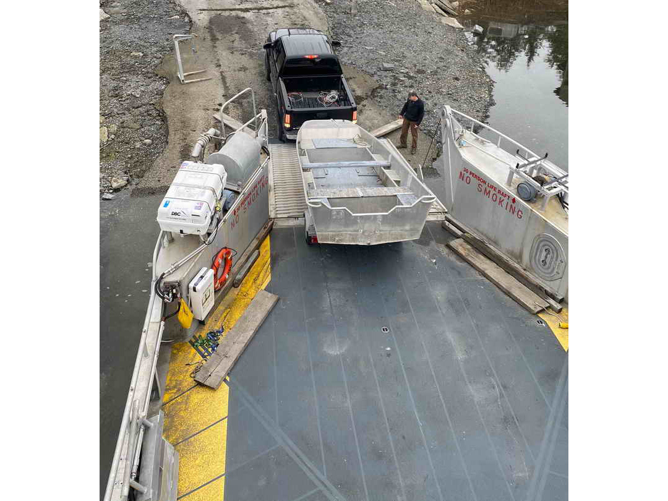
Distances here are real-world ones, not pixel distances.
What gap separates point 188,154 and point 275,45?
14.7ft

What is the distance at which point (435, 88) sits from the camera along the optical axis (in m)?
16.2

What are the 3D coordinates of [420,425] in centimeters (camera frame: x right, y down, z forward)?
(107, 218, 562)

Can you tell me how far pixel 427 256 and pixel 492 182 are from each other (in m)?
1.70

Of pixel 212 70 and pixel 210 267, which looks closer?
pixel 210 267

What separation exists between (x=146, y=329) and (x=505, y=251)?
19.4 ft

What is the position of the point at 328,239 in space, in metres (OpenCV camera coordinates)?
(-0.08, -0.18, 7.14)

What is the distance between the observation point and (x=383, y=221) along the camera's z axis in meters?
7.04

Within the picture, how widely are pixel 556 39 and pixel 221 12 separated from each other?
16.2m

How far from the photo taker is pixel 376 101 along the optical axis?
49.4 feet

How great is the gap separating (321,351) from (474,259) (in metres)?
3.36

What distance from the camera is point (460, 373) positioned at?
20.5 ft

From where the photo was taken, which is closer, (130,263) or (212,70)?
(130,263)

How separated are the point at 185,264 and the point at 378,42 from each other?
16.2 m

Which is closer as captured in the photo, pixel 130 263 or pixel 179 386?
pixel 179 386

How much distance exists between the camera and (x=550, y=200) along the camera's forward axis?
24.2 feet

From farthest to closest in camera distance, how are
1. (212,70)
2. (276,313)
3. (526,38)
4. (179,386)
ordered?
(526,38)
(212,70)
(276,313)
(179,386)

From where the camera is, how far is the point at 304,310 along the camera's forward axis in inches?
275

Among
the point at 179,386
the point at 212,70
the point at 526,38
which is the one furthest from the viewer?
the point at 526,38

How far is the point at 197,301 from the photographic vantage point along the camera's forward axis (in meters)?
6.21

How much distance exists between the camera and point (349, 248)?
809 cm

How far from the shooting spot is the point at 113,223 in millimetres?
9953

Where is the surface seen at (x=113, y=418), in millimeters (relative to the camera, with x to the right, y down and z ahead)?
(-3236, 2464, 6637)
